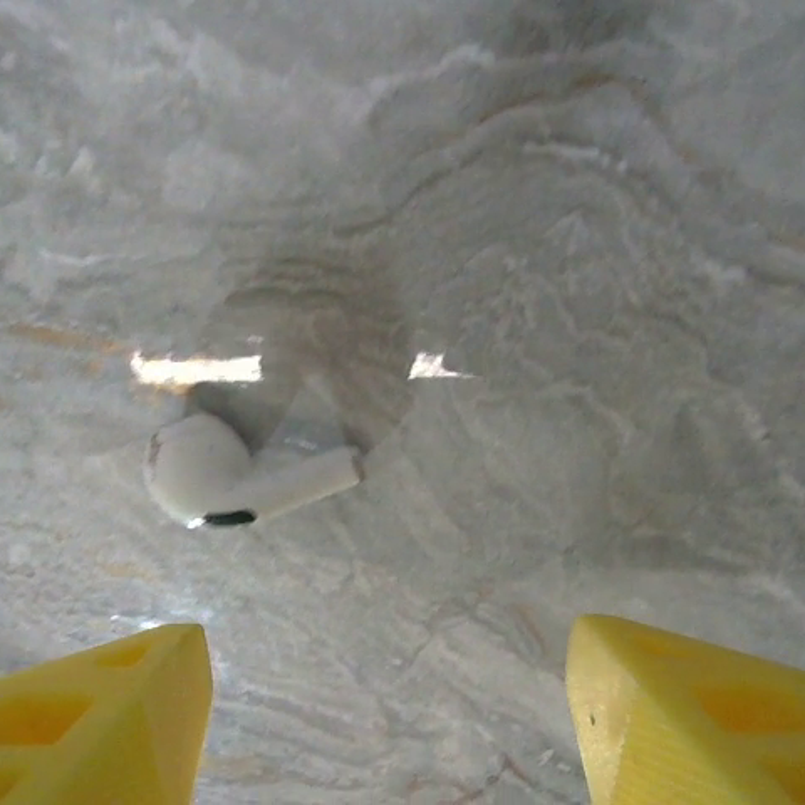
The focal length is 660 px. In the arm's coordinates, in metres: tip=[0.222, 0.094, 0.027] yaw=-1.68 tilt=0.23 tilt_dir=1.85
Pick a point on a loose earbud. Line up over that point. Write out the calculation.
Loose earbud: pixel (237, 475)
Where the gripper would land: (412, 554)
Gap right in the image ≈ -0.025 m
Gap up in the image ≈ 0.019 m
Image right, in the arm's axes = (cos(yaw), sin(yaw)) = (cos(-1.68), sin(-1.68)) = (-0.109, -0.994)
Image up, in the arm's axes = (-sin(yaw), cos(yaw)) = (0.994, -0.109)
Move = gap right × image right + gap up × image up = -0.025 × (-0.109, -0.994) + 0.019 × (0.994, -0.109) = (0.022, 0.023) m
Goal = tip + move = (0.222, 0.094) + (0.022, 0.023) = (0.244, 0.117) m
Length of the move = √(0.022² + 0.023²) = 0.032 m
Already lined up (within 0.02 m)? 0.032 ≥ 0.02, so no
